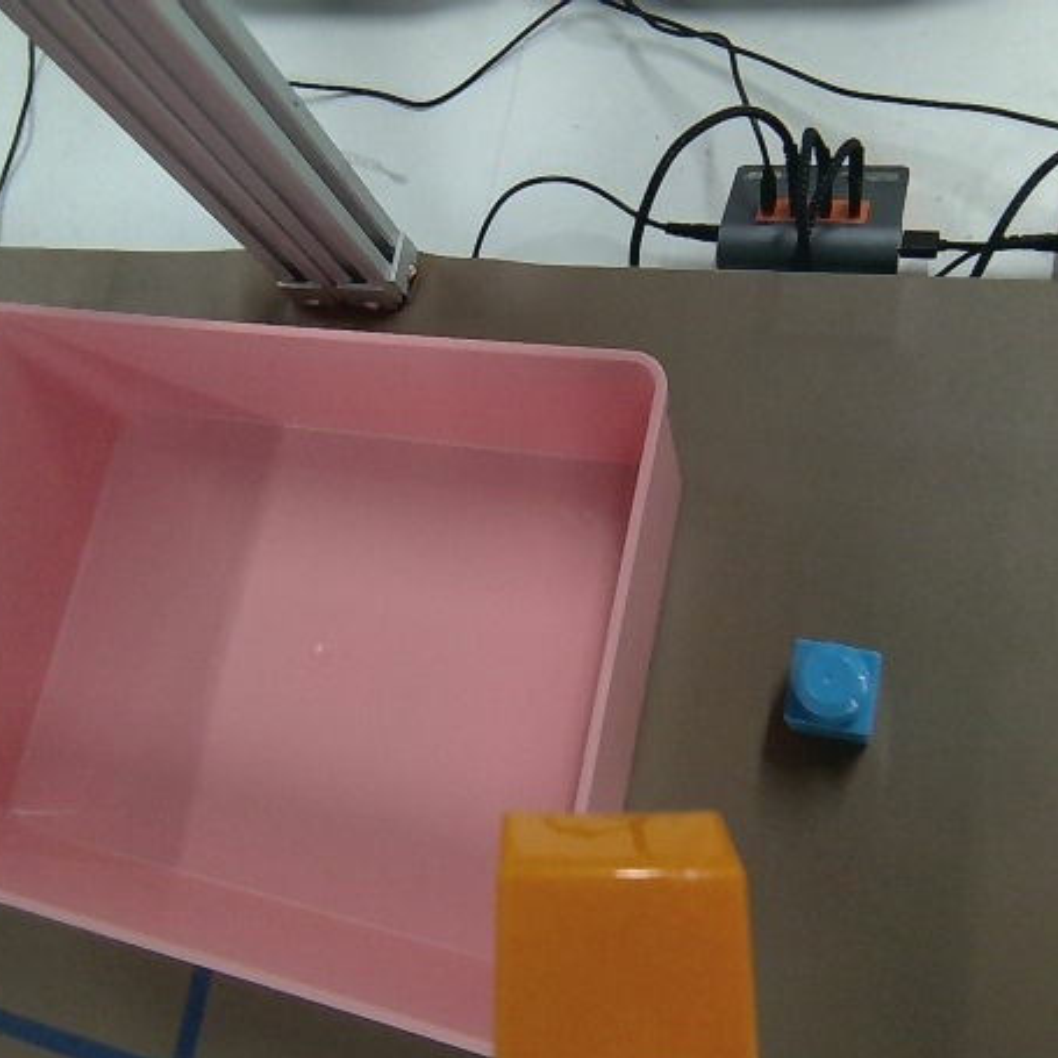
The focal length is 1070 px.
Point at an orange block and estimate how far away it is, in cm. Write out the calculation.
Position in the image: (624, 919)
Endpoints: (496, 964), (749, 964)
Size in pixels = 749 - 496 = 253 px
Actual size ~ 3.1 cm
Depth = focal length * actual size / size in pixels = 1070 * 3.1 / 253 = 13.1 cm
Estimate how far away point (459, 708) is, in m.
0.474
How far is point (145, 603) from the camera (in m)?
0.536
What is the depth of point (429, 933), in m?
0.454
